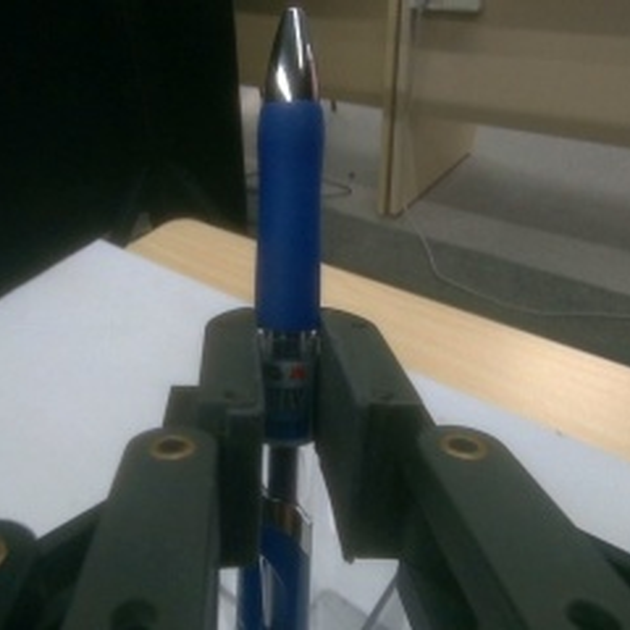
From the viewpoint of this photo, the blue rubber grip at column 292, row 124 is 3.3 inches away.
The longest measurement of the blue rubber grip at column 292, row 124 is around 1.3 inches.
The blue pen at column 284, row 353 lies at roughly 3.4 inches from the camera.
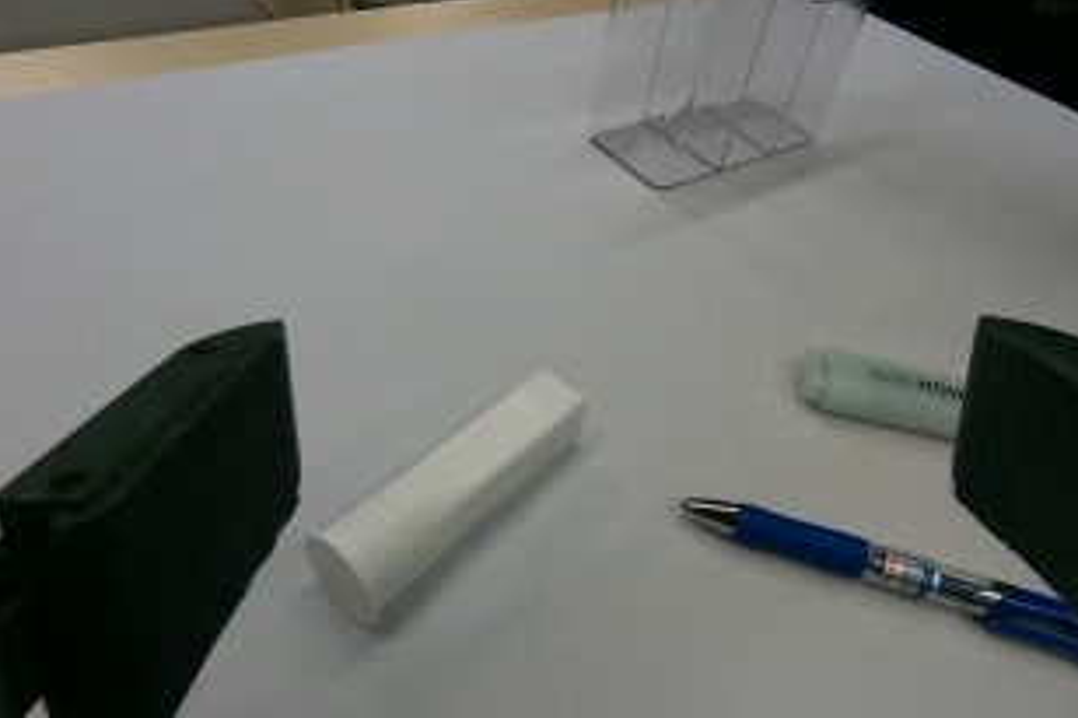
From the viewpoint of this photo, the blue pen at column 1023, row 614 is 8.5 inches away.
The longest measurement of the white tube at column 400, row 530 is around 3.4 inches.
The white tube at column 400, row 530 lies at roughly 7.6 inches from the camera.
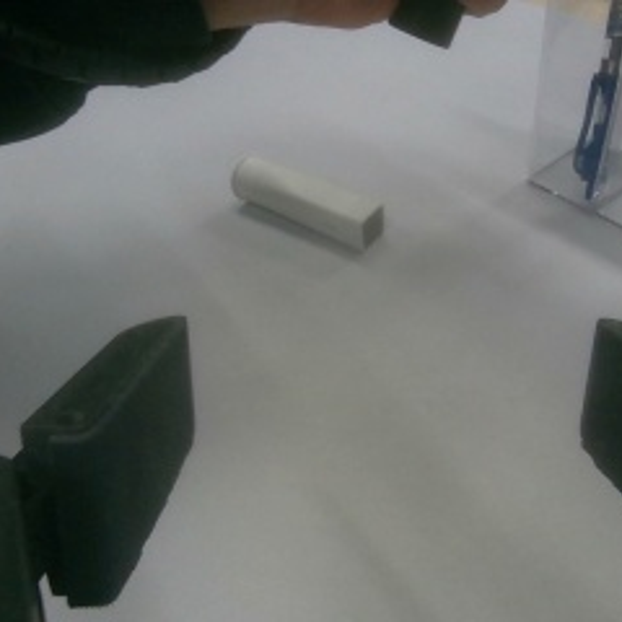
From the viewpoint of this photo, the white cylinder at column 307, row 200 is 11.3 inches away.
